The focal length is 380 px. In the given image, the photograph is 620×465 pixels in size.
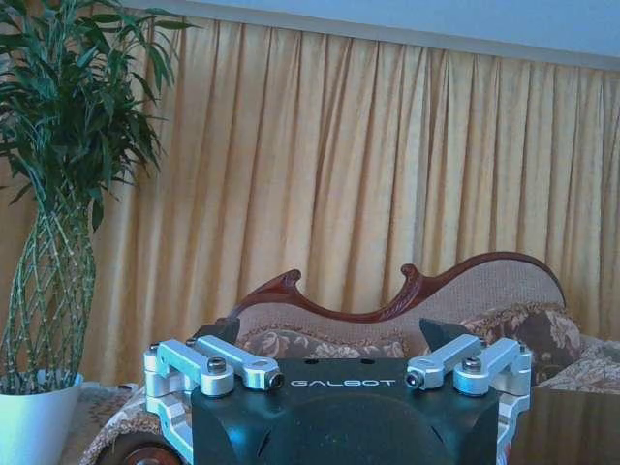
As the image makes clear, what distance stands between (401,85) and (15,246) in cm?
254.0

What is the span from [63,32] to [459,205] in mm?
2276

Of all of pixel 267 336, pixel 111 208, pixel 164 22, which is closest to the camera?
pixel 267 336

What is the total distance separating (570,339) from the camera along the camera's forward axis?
1.59 meters

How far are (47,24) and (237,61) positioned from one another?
1043mm

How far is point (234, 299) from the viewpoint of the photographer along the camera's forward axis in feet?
7.57

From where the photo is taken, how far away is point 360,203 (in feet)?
7.86

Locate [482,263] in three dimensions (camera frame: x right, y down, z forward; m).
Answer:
(0.846, 0.130, 1.880)

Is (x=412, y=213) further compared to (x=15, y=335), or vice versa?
(x=412, y=213)

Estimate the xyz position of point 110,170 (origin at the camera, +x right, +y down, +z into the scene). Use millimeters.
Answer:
(-826, -275, 1562)

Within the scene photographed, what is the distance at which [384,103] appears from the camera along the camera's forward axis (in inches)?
95.06

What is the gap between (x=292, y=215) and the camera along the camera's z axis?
7.756ft

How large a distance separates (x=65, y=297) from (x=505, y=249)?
2.46 metres

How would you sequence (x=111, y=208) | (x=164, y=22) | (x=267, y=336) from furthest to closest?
(x=111, y=208)
(x=164, y=22)
(x=267, y=336)

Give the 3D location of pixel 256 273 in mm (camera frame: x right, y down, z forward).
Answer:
(-342, 222, 2361)

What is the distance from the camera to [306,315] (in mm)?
1774

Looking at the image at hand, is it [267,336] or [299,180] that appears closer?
[267,336]

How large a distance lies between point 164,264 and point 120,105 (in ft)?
3.22

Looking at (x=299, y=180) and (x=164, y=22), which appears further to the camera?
(x=299, y=180)

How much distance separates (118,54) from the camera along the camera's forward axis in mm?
1726

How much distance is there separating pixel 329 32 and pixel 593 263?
7.344 feet

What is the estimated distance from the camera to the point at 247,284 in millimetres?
2344

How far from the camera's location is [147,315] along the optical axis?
2235 mm
